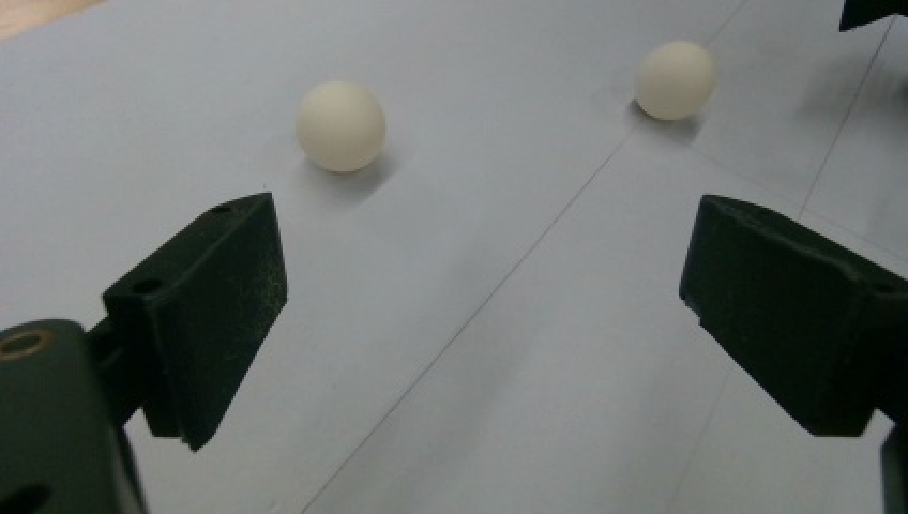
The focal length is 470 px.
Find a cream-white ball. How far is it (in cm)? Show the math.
Position in the image: (341, 129)
Opposite edges: (340, 82), (340, 172)
Size in pixels = 172 - 82 = 90 px
Physical size ~ 3.8 cm
Depth = focal length * physical size / size in pixels = 470 * 3.8 / 90 = 19.8 cm
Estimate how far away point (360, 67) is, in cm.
26.4
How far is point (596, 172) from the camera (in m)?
0.235
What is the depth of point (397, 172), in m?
0.223
